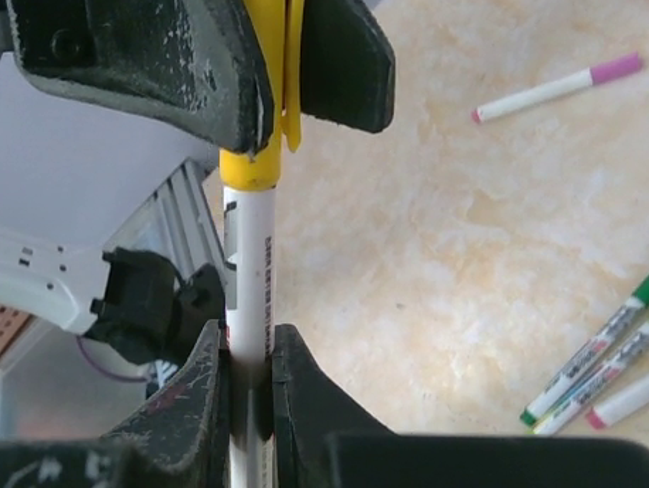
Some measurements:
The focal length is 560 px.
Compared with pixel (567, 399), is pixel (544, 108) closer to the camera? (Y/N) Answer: N
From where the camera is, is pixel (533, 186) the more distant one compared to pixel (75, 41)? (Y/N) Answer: Y
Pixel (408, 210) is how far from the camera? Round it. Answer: 49 centimetres
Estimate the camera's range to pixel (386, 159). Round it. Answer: 53 centimetres
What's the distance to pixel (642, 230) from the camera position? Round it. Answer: 37 centimetres
